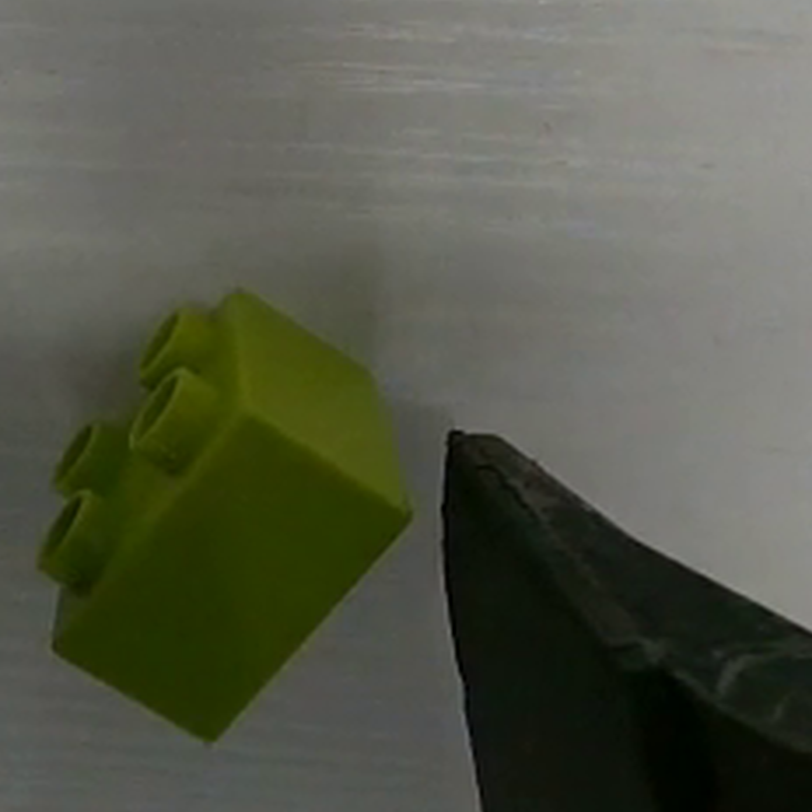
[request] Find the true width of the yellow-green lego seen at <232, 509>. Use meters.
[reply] around 0.043 meters
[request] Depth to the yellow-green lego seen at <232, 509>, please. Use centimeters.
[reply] around 12.4 centimeters
